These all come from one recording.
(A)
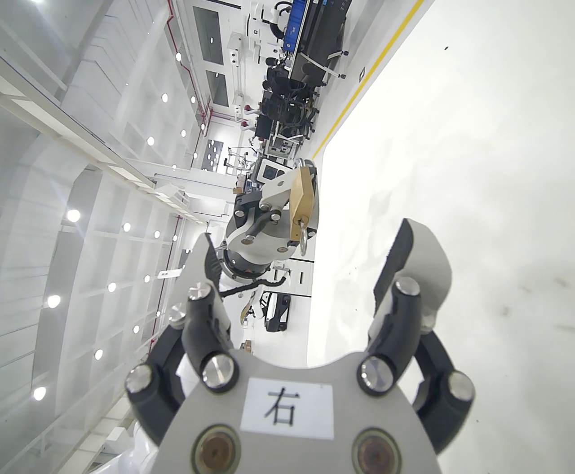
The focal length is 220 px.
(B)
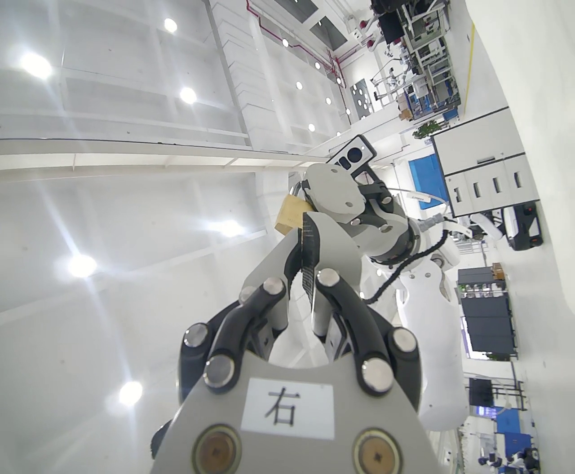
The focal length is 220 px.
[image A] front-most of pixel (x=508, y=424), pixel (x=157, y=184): pixel (x=508, y=424)
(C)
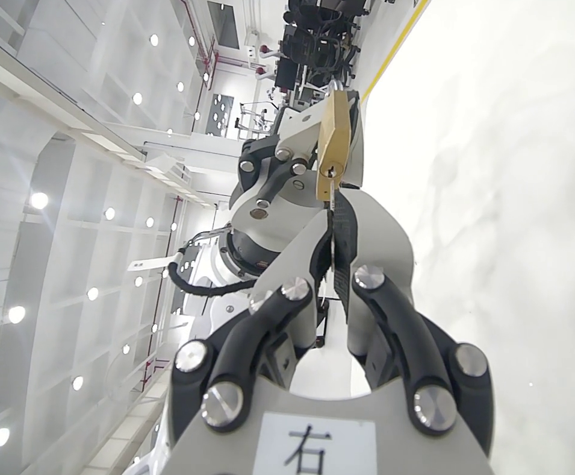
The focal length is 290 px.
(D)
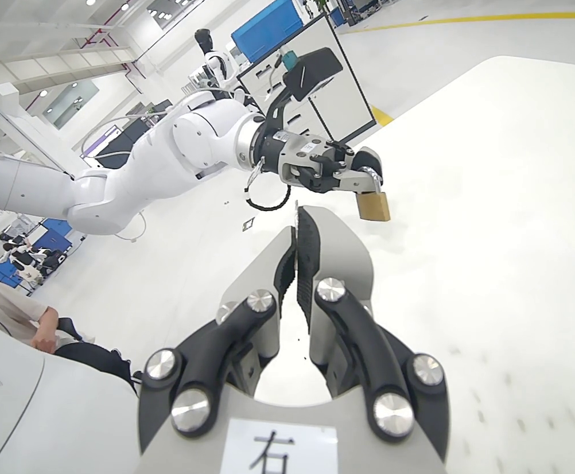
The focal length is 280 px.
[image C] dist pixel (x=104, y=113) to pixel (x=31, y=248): 2.13 m
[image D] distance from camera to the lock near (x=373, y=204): 0.35 m
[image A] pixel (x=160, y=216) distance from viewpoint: 5.76 m
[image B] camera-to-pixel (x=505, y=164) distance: 1.45 m
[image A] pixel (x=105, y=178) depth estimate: 3.84 m
